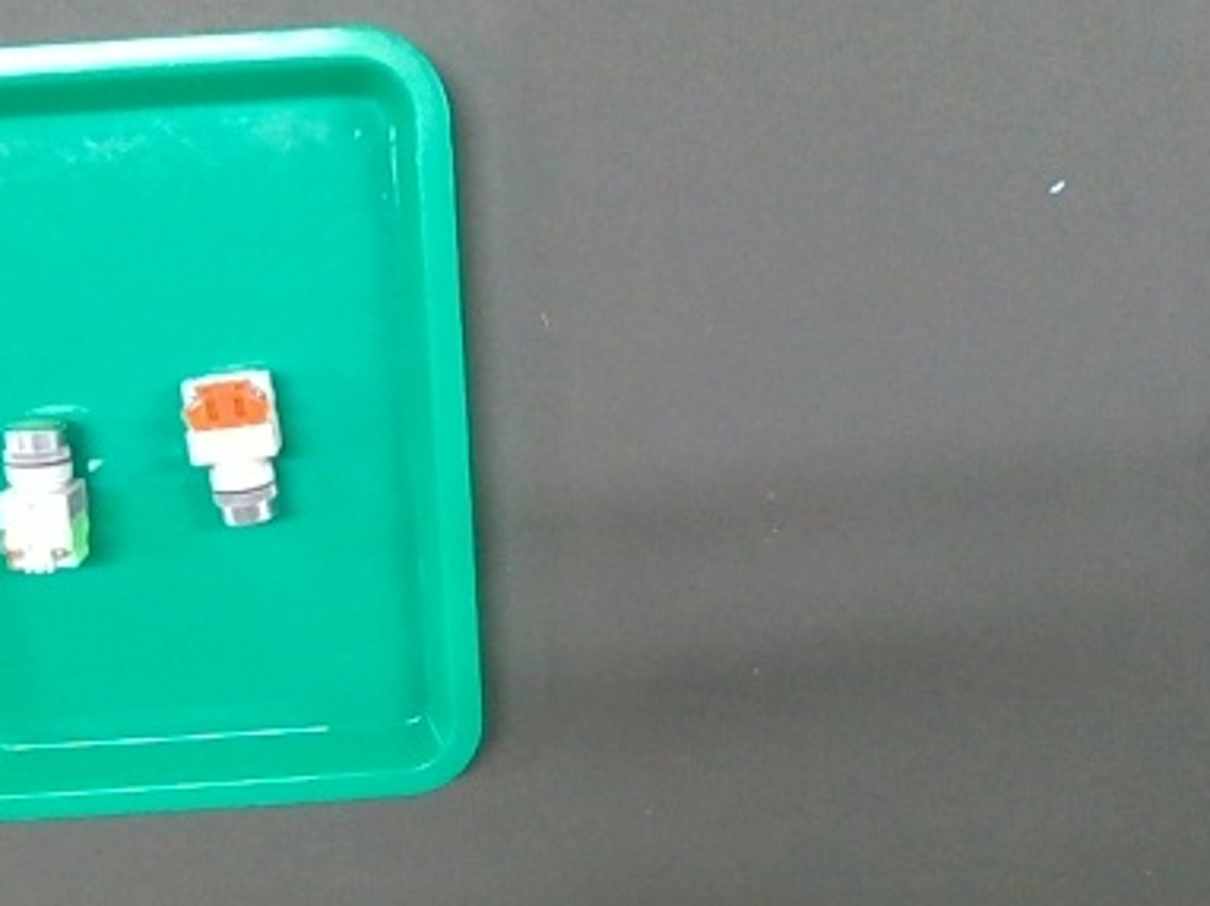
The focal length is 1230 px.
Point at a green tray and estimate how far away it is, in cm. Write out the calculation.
Position in the image: (178, 692)
Opposite edges: (112, 44), (160, 809)
Size in the image = sqrt((160 - 112)**2 + (809 - 44)**2) = 767 px
Actual size ~ 33.0 cm
Depth = focal length * actual size / size in the image = 1230 * 33.0 / 767 = 52.9 cm
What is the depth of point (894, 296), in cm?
53.6
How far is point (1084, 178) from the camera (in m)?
0.523
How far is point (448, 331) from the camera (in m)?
0.508
